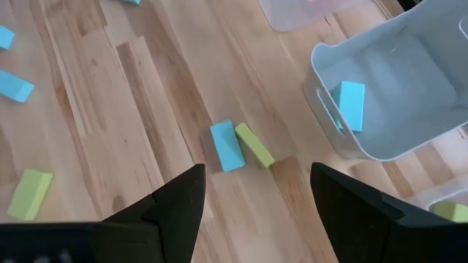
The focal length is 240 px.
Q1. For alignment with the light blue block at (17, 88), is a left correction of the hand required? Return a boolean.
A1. true

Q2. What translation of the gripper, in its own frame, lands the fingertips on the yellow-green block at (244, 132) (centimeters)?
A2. left by 0.4 cm / down by 4.6 cm / forward by 17.3 cm

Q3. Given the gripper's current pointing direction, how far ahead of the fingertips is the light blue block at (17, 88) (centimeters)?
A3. 22.9 cm

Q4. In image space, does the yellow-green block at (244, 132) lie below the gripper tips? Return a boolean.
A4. false

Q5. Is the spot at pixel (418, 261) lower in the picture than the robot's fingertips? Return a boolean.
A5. true

